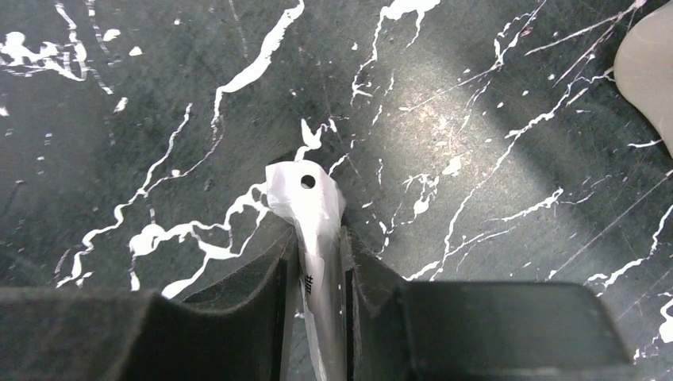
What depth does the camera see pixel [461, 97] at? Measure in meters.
0.140 m
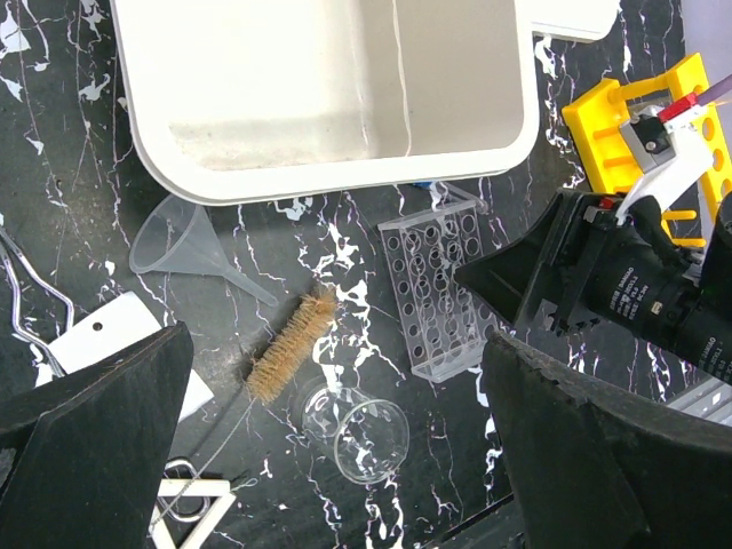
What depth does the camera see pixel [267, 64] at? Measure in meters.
0.350 m
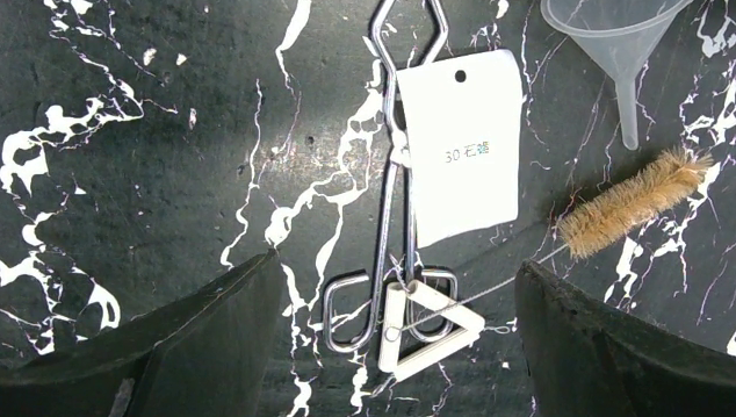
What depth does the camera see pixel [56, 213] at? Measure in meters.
0.220 m
